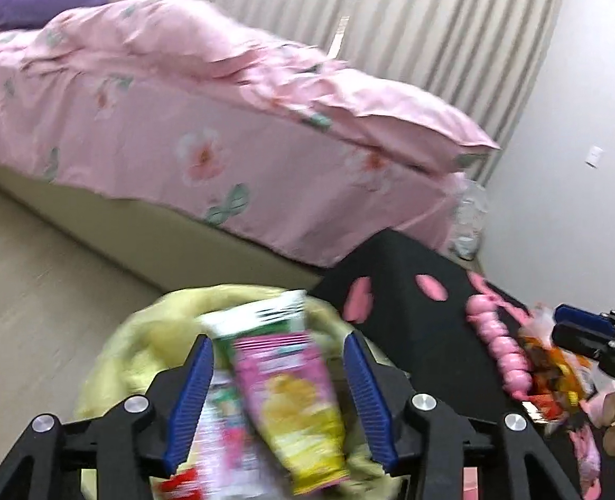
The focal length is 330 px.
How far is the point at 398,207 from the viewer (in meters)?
0.56

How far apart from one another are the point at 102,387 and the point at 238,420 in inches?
3.78

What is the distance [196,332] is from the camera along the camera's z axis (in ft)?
0.74

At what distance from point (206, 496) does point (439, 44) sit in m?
2.45

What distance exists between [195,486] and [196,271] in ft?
2.08

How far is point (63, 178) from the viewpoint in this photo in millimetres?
707

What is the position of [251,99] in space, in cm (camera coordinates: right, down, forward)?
(-9.3, -26.6, 52.4)

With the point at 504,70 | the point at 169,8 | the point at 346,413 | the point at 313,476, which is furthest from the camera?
the point at 504,70

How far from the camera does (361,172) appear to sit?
0.54m

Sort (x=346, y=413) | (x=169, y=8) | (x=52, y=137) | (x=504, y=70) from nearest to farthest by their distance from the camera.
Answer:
(x=346, y=413) < (x=169, y=8) < (x=52, y=137) < (x=504, y=70)

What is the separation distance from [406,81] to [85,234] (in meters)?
2.10

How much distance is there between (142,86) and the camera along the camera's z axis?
547 millimetres

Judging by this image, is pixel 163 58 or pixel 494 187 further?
pixel 494 187

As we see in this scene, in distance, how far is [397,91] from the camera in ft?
1.67

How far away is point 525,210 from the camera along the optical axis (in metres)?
1.46

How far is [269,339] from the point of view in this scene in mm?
241

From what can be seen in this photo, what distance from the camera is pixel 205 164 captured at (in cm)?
60.1

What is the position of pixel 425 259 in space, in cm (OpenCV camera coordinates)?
(16.5, 1.2, 43.6)

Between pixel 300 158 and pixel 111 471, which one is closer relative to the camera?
pixel 111 471

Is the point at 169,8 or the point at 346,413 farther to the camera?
the point at 169,8

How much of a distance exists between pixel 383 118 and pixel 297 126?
0.482 ft

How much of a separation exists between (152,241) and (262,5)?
2146 millimetres

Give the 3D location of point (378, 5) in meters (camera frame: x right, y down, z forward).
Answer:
(0.529, -1.677, 1.734)
